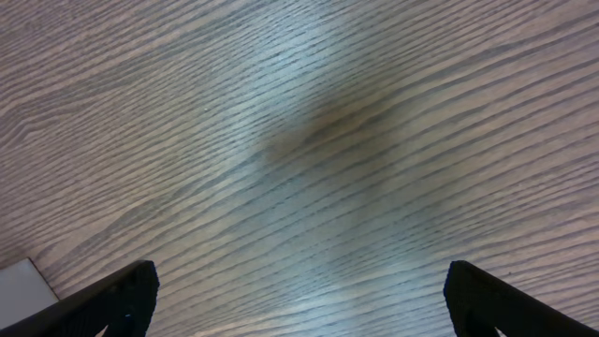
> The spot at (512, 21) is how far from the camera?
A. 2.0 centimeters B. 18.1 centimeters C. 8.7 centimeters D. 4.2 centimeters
B.
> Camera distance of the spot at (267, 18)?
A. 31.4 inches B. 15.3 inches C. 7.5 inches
C.
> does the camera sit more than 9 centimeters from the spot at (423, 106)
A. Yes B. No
A.
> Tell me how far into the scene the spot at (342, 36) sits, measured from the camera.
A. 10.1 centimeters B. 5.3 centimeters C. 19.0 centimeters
C.
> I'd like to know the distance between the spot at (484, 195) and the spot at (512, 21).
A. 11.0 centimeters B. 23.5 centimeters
A.
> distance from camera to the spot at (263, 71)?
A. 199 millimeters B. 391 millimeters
A.
